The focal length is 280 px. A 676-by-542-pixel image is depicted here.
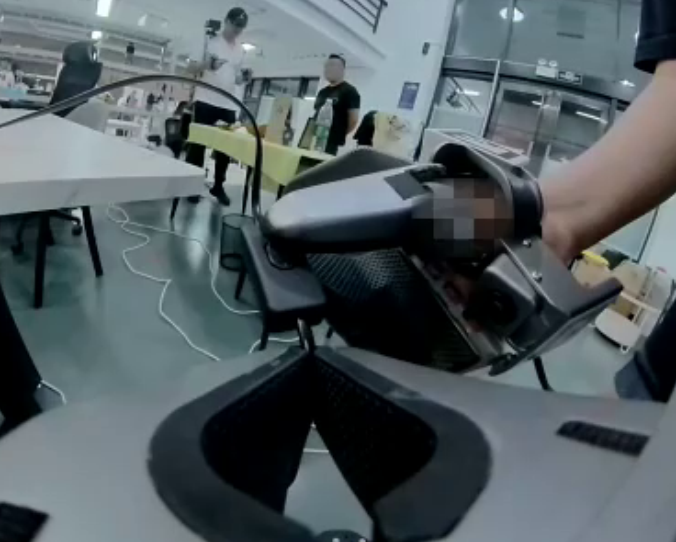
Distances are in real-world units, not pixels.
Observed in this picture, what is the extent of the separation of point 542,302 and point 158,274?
147.8cm

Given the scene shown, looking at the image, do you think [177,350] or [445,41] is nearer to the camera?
[177,350]

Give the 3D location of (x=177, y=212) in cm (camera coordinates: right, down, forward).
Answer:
(-128.2, -43.7, 195.9)

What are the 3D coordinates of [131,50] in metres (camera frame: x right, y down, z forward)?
(-1.965, -2.041, 1.680)

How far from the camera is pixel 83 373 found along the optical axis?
0.653 meters

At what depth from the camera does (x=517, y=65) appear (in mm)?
2907

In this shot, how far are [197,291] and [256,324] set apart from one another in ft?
1.124

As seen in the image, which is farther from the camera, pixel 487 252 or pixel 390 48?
pixel 390 48

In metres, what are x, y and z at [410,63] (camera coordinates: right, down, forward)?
(1.237, -3.195, 3.573)

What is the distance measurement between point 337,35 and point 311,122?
2.942 meters

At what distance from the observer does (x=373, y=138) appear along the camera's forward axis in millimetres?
4021

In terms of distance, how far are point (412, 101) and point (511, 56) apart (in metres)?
1.673

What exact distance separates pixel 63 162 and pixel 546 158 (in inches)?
175.18

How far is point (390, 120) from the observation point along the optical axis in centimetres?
375.7

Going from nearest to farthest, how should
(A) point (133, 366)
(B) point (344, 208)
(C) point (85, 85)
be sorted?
(B) point (344, 208), (A) point (133, 366), (C) point (85, 85)

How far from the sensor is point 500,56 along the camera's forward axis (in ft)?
10.086

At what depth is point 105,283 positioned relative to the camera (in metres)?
1.012

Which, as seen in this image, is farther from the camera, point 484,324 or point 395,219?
point 484,324

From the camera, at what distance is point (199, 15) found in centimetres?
264.2

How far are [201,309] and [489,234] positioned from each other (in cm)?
121.8

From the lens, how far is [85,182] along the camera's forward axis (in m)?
0.103

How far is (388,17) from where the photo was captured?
11.512 ft

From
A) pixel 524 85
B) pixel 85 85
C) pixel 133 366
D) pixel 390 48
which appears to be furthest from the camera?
pixel 390 48
